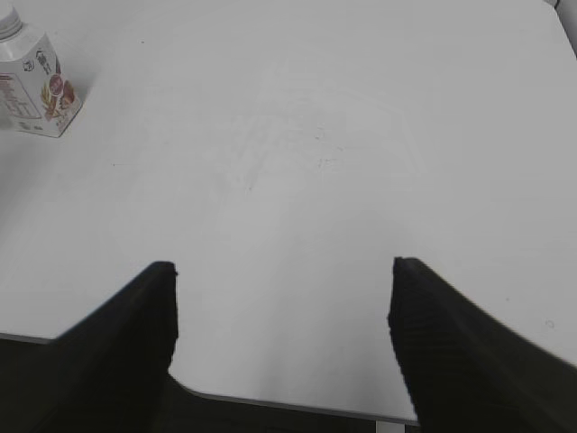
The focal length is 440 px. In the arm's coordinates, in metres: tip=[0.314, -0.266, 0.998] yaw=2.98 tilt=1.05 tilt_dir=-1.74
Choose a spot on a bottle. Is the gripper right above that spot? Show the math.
Bottle: at (35, 87)
Going straight down, the gripper lands at: (276, 430)
Offset right in the image: about -0.217 m
Offset up in the image: about 0.273 m
Image right, in the arm's axes = (cos(yaw), sin(yaw)) = (cos(2.98), sin(2.98)) = (-0.987, 0.161)
Image up, in the arm's axes = (-sin(yaw), cos(yaw)) = (-0.161, -0.987)
Move = offset right * image right + offset up * image up = -0.217 * (-0.987, 0.161) + 0.273 * (-0.161, -0.987) = (0.170, -0.304) m
New position = tip + move = (0.314, -0.266) + (0.170, -0.304) = (0.484, -0.570) m
Distance to move = sqrt(0.170^2 + (-0.304)^2) = 0.348 m
Lined up (within 0.02 m)? 0.348 >= 0.02, so no
